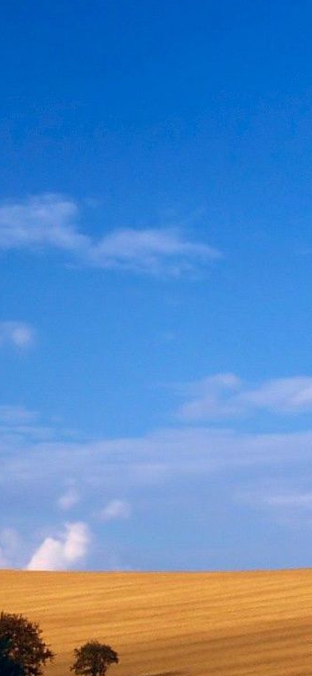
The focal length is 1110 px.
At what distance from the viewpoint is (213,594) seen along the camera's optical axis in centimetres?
7516

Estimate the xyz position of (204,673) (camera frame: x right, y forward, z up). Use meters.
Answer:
(1.89, 42.36, -13.09)

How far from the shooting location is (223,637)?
53.8m

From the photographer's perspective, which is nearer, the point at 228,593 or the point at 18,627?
the point at 18,627

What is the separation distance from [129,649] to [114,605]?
18.5 m

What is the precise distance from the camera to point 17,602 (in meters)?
76.0

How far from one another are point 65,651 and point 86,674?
10637mm

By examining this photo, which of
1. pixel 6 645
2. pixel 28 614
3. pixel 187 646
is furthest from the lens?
pixel 28 614

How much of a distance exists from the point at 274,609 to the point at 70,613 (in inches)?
504

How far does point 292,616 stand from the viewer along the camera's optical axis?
60.6 m

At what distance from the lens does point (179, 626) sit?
59.9 metres

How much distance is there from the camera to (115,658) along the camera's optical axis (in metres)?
43.5

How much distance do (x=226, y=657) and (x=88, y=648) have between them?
708 centimetres

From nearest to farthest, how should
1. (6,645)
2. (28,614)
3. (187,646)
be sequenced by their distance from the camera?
1. (6,645)
2. (187,646)
3. (28,614)

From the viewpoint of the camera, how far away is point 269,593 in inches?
2918

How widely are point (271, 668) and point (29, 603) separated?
3558cm

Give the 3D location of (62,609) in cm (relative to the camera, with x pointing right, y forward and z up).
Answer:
(-606, 7068, -1756)

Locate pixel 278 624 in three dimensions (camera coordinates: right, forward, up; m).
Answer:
(6.49, 57.86, -15.22)

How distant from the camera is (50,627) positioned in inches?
2448

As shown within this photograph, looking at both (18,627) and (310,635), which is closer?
(18,627)

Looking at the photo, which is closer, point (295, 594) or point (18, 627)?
point (18, 627)

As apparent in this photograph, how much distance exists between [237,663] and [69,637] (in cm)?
1554

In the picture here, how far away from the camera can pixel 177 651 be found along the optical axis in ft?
166
